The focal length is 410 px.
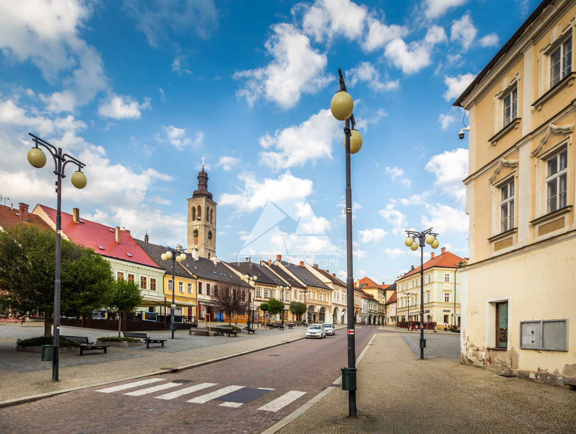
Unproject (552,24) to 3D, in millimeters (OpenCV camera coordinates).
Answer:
(7268, -5276, 11172)

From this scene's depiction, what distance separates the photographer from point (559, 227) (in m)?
10.4

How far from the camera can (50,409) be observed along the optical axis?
8.17 meters

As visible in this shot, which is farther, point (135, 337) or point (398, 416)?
point (135, 337)

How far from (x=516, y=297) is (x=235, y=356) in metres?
11.9

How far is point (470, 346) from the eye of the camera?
1460 cm

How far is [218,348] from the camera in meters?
21.1

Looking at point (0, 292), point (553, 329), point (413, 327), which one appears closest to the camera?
point (553, 329)

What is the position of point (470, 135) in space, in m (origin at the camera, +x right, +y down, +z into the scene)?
(7.16, -3.20, 15.98)

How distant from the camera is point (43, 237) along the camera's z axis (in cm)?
1769

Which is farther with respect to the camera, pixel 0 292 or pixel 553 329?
pixel 0 292

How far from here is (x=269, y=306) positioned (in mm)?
51750

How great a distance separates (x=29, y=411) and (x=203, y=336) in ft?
73.5

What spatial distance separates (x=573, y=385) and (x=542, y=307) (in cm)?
201

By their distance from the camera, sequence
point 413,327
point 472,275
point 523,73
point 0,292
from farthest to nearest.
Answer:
point 413,327, point 0,292, point 472,275, point 523,73

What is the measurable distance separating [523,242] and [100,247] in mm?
41896

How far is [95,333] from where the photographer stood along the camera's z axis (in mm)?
27078

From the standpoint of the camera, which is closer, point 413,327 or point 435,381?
point 435,381

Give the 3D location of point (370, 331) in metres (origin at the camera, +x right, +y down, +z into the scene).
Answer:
(10.83, 15.10, 53.69)

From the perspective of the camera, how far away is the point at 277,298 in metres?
75.1

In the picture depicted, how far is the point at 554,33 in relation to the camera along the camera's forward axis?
36.3ft

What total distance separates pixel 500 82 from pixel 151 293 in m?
44.2

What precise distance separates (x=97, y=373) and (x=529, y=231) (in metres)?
13.5
